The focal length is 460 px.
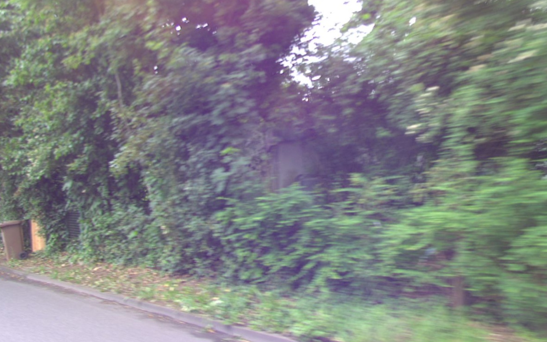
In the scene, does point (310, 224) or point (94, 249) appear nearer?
point (310, 224)

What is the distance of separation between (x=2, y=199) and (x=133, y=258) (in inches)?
261

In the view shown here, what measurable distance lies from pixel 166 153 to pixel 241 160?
240cm

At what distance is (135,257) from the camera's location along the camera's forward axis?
327 inches

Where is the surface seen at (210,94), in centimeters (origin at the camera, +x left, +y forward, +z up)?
(77, 579, 91)

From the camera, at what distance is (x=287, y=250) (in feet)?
18.1

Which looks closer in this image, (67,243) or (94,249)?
(94,249)

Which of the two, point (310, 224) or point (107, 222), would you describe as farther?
point (107, 222)

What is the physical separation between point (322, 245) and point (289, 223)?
461mm

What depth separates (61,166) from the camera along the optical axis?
9.36m

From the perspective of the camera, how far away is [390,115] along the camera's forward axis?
649 centimetres

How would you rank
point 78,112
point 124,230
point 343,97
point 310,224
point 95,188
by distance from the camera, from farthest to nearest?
point 95,188
point 78,112
point 124,230
point 343,97
point 310,224

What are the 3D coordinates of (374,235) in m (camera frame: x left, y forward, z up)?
(-1.12, 5.02, -0.69)

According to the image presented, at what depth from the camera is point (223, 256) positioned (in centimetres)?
679

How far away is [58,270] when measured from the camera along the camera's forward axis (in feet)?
29.6

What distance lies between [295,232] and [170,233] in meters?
2.10

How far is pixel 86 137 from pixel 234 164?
11.7 feet

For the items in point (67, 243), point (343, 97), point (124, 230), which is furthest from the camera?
point (67, 243)

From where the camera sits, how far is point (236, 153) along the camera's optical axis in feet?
21.0

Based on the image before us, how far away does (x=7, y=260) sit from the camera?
10596mm

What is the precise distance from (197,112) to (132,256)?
3.14 m

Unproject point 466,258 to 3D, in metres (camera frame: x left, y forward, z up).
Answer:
(-1.77, 4.14, -0.78)

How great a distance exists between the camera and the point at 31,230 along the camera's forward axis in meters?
12.0
